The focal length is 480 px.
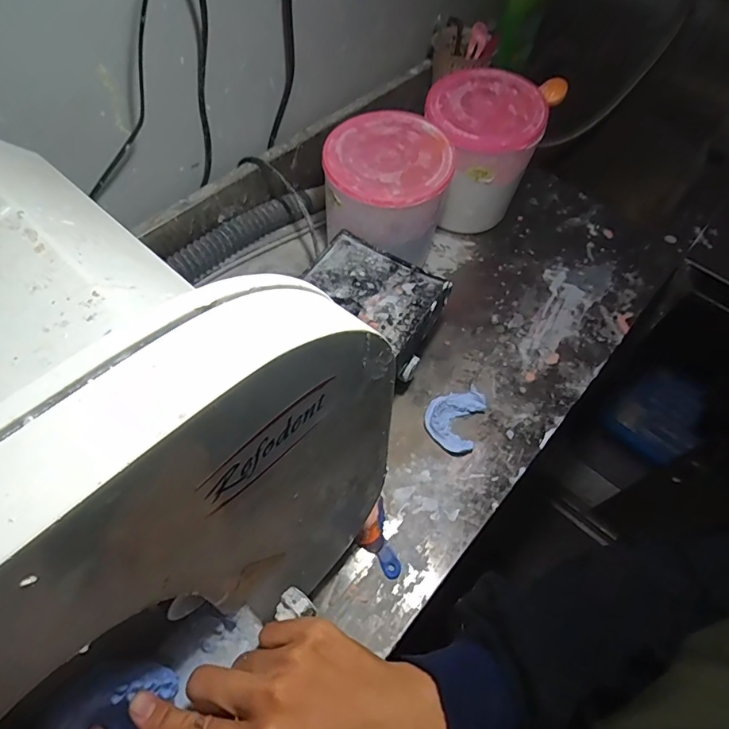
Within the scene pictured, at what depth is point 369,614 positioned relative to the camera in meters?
0.459

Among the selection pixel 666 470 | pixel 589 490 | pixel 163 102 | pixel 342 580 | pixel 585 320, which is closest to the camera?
pixel 342 580

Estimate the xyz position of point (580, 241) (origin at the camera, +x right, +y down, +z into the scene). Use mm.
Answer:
(338, -191, 745)

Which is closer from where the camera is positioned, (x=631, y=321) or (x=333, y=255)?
(x=333, y=255)

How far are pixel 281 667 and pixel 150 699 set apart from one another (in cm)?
6.9

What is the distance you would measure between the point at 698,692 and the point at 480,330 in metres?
0.463

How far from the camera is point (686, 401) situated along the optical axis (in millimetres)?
1207

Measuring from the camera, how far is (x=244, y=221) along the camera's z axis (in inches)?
25.41

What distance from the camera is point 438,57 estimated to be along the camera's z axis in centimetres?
76.2

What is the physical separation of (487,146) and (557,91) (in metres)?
0.144

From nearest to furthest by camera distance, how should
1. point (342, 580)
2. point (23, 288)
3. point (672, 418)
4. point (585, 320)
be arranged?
point (23, 288)
point (342, 580)
point (585, 320)
point (672, 418)

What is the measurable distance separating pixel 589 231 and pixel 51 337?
2.489 feet

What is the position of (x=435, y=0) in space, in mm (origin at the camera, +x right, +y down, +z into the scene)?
(105, -540, 709)

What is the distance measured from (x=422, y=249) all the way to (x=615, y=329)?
286 millimetres

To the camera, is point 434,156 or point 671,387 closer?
point 434,156

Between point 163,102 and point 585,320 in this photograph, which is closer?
point 163,102

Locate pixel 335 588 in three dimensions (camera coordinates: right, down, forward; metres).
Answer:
(-0.029, 0.221, 0.470)

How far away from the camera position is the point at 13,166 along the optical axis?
1.042ft

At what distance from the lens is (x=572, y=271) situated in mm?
708

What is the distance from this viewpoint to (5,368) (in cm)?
19.9

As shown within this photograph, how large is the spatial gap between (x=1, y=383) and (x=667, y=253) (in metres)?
0.843

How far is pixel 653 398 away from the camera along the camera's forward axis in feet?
4.086

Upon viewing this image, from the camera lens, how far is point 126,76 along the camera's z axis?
0.474m
